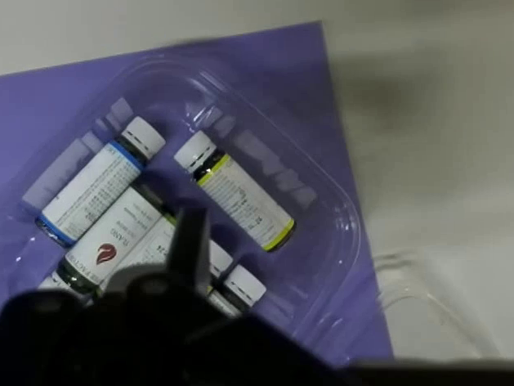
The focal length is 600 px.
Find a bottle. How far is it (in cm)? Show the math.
Position in the image: (248, 204)
Edges: (186, 142), (285, 241)
Size in the image = √((285 - 186)² + (241 - 142)²) = 140 px
Real size ≈ 7.8 cm
Distance from the camera = focal length · real size / size in the image = 600 · 7.8 / 140 = 33.4 cm
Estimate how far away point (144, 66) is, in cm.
34.5
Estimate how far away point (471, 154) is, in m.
0.394
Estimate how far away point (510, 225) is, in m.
0.399
